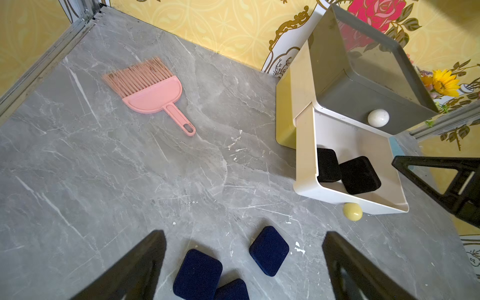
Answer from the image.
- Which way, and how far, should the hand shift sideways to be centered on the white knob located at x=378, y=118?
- Right 23.5cm
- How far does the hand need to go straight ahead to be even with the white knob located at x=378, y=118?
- 21.3cm
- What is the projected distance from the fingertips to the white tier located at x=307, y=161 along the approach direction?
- 18.0cm
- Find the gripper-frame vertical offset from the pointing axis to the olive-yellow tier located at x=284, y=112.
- Down 3.0cm
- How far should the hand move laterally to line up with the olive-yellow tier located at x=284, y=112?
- Right 10.7cm
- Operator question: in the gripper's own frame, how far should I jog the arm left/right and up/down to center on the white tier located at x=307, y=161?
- Right 11.2cm, then down 6.3cm
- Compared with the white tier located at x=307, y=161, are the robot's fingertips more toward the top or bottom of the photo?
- Bottom
